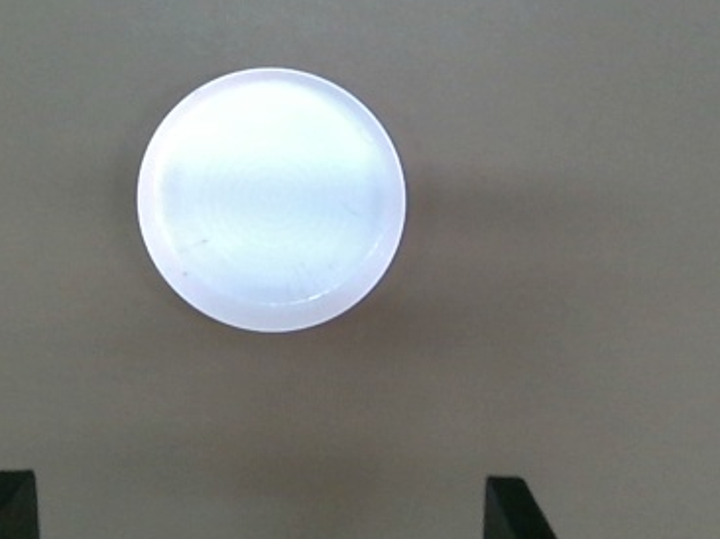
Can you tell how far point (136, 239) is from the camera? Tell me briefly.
About 54.1 centimeters from the camera.
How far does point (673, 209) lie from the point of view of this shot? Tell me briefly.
About 55.6 centimeters.
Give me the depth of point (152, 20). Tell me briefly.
Close to 50.2 centimeters.
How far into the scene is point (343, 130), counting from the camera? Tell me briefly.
About 52.6 centimeters.
